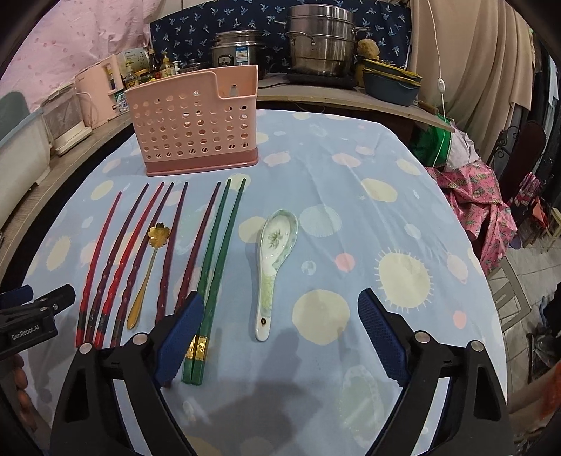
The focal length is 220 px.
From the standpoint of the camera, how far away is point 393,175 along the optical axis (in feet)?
1.000

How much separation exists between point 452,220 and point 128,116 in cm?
83.0

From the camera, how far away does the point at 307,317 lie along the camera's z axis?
0.540 feet

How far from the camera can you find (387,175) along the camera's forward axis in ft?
0.994

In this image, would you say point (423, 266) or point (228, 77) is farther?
point (228, 77)

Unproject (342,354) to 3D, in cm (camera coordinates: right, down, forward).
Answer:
(4.6, 9.0, 14.4)

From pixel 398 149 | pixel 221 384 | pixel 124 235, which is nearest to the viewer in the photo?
pixel 221 384

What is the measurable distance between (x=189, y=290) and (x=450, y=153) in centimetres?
98.9

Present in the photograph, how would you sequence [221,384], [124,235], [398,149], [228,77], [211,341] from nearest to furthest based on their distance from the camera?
1. [221,384]
2. [211,341]
3. [124,235]
4. [228,77]
5. [398,149]

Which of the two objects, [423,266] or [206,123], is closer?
[423,266]

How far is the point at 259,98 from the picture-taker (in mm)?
555

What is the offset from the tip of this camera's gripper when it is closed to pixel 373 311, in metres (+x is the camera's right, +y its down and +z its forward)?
(0.043, 0.000, -0.037)

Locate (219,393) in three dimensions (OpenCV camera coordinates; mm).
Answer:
(-45, 114, 122)

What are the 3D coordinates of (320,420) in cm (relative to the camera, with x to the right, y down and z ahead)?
(2.7, 12.9, 11.0)

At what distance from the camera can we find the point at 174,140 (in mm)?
257

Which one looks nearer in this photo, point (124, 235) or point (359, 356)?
point (359, 356)

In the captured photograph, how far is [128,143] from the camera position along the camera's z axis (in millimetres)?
392

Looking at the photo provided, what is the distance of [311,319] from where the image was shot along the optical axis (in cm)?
16.4

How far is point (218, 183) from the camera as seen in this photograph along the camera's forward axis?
272 mm

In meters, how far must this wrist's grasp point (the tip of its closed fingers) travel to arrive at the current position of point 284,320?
0.045

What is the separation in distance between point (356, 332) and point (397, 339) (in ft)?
0.312

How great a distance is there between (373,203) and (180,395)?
286 millimetres

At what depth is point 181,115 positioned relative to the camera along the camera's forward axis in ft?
0.756

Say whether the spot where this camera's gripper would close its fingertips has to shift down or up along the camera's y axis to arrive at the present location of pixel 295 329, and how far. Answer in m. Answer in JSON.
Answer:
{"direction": "down", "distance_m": 0.036}

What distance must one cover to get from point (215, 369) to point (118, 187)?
0.322 metres

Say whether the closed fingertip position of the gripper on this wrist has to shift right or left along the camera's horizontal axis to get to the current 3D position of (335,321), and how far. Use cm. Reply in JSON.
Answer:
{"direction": "right", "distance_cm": 4.1}

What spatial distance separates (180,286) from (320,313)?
125mm
